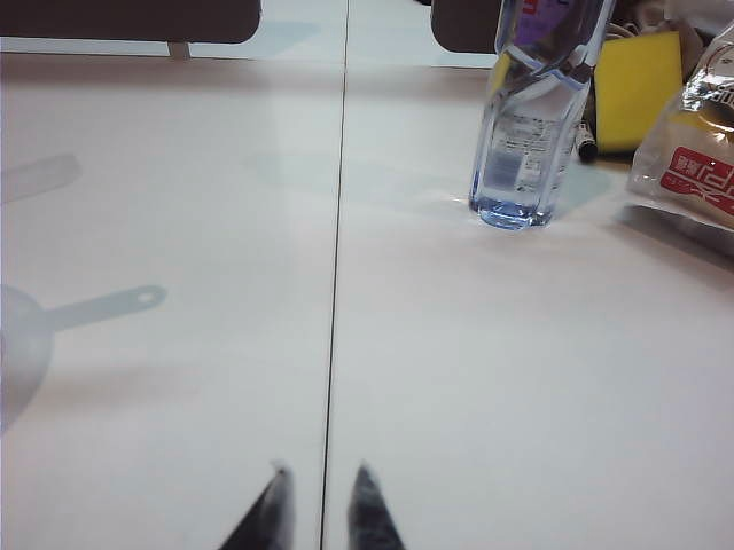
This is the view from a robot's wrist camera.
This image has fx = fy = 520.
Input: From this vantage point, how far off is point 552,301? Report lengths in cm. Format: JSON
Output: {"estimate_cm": 31.1}
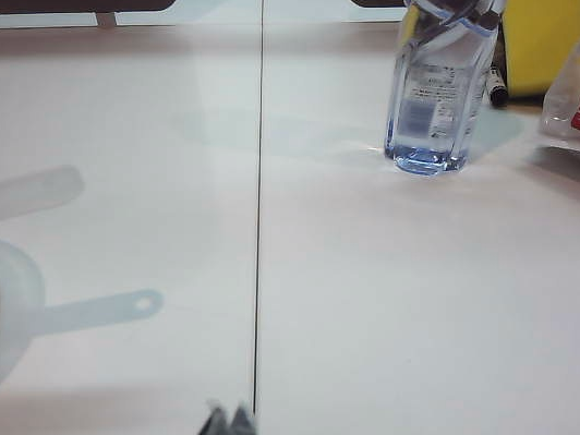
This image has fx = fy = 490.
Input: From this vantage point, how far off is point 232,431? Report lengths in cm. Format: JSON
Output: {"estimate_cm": 8.5}
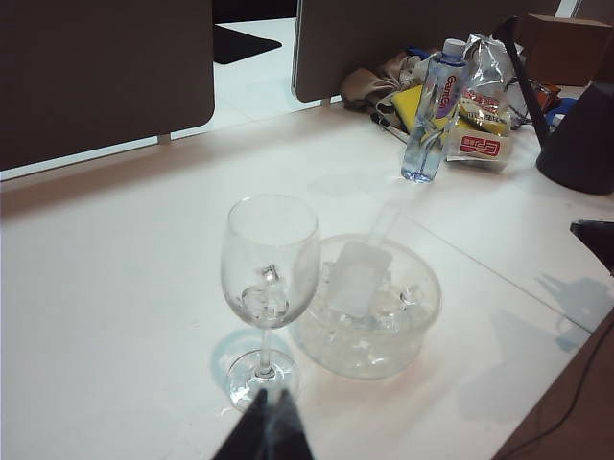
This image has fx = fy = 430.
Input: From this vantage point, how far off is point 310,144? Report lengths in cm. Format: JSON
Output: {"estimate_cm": 85.4}
